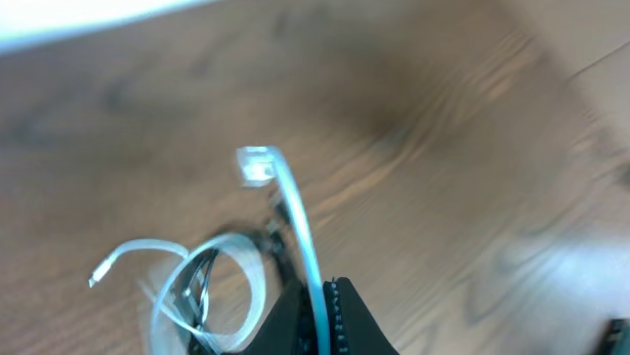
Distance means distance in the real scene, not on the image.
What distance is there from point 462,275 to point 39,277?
0.47 metres

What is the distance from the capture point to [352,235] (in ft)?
1.36

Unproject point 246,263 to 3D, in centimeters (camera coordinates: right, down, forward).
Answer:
(-7.5, 9.3, 36.3)

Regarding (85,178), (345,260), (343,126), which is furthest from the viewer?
(343,126)

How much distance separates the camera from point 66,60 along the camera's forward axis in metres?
0.37

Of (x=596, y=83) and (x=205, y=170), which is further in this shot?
(x=596, y=83)

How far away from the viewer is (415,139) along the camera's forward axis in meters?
0.50

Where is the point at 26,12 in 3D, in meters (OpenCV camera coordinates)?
(-0.299, -0.170, 0.347)

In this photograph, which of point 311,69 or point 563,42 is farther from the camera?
point 563,42

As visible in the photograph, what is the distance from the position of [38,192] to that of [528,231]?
637mm

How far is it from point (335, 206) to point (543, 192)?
38.8cm

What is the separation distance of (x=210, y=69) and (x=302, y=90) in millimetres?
123

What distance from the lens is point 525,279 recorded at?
481 mm

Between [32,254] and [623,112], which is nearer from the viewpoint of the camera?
[32,254]

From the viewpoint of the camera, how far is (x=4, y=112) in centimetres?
33.5

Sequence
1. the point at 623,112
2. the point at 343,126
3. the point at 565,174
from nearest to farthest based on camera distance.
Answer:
the point at 343,126 < the point at 565,174 < the point at 623,112

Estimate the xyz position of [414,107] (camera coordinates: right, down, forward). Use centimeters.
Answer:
(15.7, -11.1, 52.3)

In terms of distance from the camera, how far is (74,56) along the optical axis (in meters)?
0.38

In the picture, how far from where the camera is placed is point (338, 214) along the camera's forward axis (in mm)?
418

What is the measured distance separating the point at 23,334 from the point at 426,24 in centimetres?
69.2

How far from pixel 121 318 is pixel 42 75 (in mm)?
270

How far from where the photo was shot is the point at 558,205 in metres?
0.56

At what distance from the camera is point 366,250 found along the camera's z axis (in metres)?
0.41
